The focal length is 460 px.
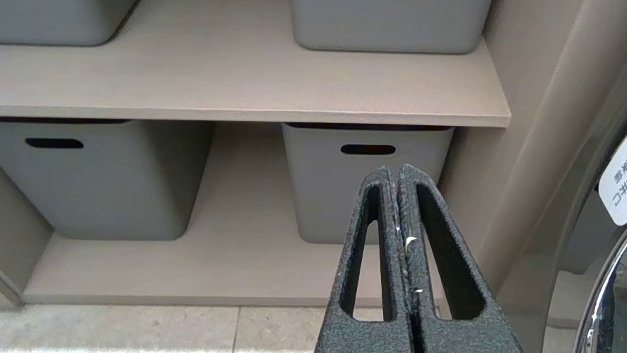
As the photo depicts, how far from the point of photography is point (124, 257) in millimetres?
850

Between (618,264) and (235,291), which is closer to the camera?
(618,264)

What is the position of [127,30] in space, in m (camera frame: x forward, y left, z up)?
(0.607, 0.234, 0.185)

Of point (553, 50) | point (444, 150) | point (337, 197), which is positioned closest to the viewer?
point (553, 50)

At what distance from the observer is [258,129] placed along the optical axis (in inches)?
42.24

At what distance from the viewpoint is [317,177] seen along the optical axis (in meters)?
0.710

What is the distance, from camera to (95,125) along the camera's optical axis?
649 mm

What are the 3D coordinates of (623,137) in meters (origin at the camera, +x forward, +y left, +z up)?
(0.284, -0.206, 0.026)

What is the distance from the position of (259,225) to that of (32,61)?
0.456m

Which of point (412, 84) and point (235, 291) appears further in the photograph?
point (235, 291)

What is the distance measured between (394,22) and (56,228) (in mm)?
686

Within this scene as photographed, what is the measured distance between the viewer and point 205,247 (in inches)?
33.91

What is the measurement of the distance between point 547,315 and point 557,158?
0.558 feet

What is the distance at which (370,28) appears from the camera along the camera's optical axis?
538mm

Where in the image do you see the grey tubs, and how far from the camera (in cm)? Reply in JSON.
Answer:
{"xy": [327, 180], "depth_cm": 71.8}

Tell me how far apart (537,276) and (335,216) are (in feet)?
1.390

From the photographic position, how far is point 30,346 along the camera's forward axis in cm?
77.6

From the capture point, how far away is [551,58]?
38.7 cm
